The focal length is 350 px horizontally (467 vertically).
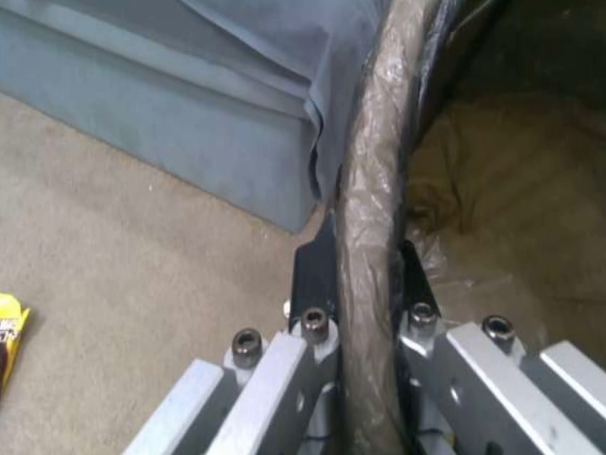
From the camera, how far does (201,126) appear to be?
1.770 feet

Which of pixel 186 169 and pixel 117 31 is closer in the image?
pixel 117 31

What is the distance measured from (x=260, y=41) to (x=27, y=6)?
1.412ft

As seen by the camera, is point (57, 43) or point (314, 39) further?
point (57, 43)

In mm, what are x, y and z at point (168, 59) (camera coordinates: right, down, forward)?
(-179, -168, 474)

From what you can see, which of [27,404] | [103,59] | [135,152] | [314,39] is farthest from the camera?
[135,152]

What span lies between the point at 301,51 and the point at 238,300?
0.949 ft

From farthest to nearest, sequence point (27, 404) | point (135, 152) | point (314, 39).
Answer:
point (135, 152), point (27, 404), point (314, 39)

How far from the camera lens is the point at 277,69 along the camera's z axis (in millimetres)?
394

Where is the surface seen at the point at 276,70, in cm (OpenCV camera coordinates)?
(-2.9, -13.2, 39.5)

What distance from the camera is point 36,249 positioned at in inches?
22.31

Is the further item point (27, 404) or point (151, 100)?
point (151, 100)

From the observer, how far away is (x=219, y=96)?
19.07 inches

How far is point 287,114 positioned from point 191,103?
0.538 feet

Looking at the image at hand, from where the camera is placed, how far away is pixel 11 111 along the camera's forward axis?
0.747m

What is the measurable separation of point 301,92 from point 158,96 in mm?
270

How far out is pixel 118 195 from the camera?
63.4cm

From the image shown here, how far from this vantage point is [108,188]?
2.111 ft

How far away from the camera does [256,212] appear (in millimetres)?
604

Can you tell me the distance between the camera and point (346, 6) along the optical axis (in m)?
0.365

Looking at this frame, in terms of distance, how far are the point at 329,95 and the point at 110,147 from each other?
523mm

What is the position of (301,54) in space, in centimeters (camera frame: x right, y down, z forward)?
(-0.1, -13.6, 36.8)

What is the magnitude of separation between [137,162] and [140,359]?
31.8 centimetres
